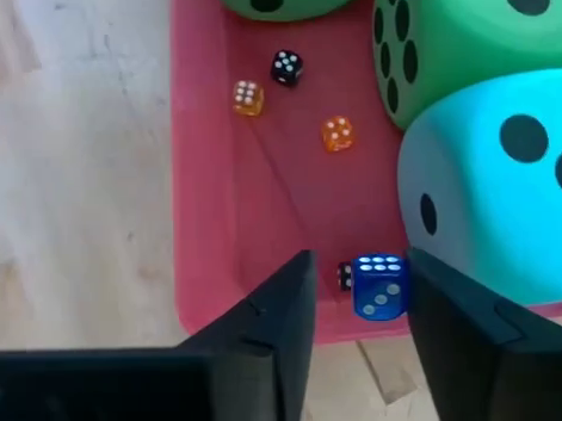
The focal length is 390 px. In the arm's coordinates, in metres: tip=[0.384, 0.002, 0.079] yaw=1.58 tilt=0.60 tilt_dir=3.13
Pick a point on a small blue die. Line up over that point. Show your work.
Small blue die: pixel (381, 270)
Where the gripper would land: (367, 271)
Offset right in the picture ≈ 0.003 m
Offset up in the picture ≈ 0.000 m
Picture right, in the arm's axes = (cos(yaw), sin(yaw)) = (cos(1.58), sin(1.58)) = (-0.009, 1.000)
Picture up, in the arm's axes = (-sin(yaw), cos(yaw)) = (-1.000, -0.009)
Move = offset right × picture right + offset up × picture up = 0.003 × (-0.009, 1.000) + 0.000 × (-1.000, -0.009) = (0.000, 0.003) m
Goal = tip + move = (0.384, 0.002) + (0.000, 0.003) = (0.384, 0.005) m
Length of the move = √(0.000² + 0.003²) = 0.003 m
Lined up before the move (within 0.02 m)? 0.003 < 0.02, so yes
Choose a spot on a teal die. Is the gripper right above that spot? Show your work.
Teal die: pixel (542, 186)
Where the gripper would land: (367, 271)
Offset right in the picture ≈ 0.059 m
Offset up in the picture ≈ 0.028 m
Picture right, in the arm's axes = (cos(yaw), sin(yaw)) = (cos(1.58), sin(1.58)) = (-0.009, 1.000)
Picture up, in the arm's axes = (-sin(yaw), cos(yaw)) = (-1.000, -0.009)
Move = offset right × picture right + offset up × picture up = 0.059 × (-0.009, 1.000) + 0.028 × (-1.000, -0.009) = (-0.029, 0.059) m
Goal = tip + move = (0.384, 0.002) + (-0.029, 0.059) = (0.355, 0.061) m
Length of the move = √((-0.029)² + 0.059²) = 0.066 m
Lined up (within 0.02 m)? 0.066 ≥ 0.02, so no
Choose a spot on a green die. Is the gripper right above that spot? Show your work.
Green die: pixel (457, 38)
Where the gripper would land: (367, 271)
Offset right in the picture ≈ 0.036 m
Offset up in the picture ≈ 0.083 m
Picture right, in the arm's axes = (cos(yaw), sin(yaw)) = (cos(1.58), sin(1.58)) = (-0.009, 1.000)
Picture up, in the arm's axes = (-sin(yaw), cos(yaw)) = (-1.000, -0.009)
Move = offset right × picture right + offset up × picture up = 0.036 × (-0.009, 1.000) + 0.083 × (-1.000, -0.009) = (-0.083, 0.035) m
Goal = tip + move = (0.384, 0.002) + (-0.083, 0.035) = (0.301, 0.037) m
Length of the move = √((-0.083)² + 0.035²) = 0.090 m
Lined up (within 0.02 m)? 0.090 ≥ 0.02, so no
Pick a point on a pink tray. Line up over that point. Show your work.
Pink tray: pixel (275, 198)
Where the gripper would land: (367, 271)
Offset right in the picture ≈ -0.038 m
Offset up in the picture ≈ 0.043 m
Picture right, in the arm's axes = (cos(yaw), sin(yaw)) = (cos(1.58), sin(1.58)) = (-0.009, 1.000)
Picture up, in the arm's axes = (-sin(yaw), cos(yaw)) = (-1.000, -0.009)
Move = offset right × picture right + offset up × picture up = -0.038 × (-0.009, 1.000) + 0.043 × (-1.000, -0.009) = (-0.043, -0.038) m
Goal = tip + move = (0.384, 0.002) + (-0.043, -0.038) = (0.341, -0.036) m
Length of the move = √((-0.043)² + (-0.038)²) = 0.057 m
Lined up before the move (within 0.02 m)? 0.057 ≥ 0.02, so no
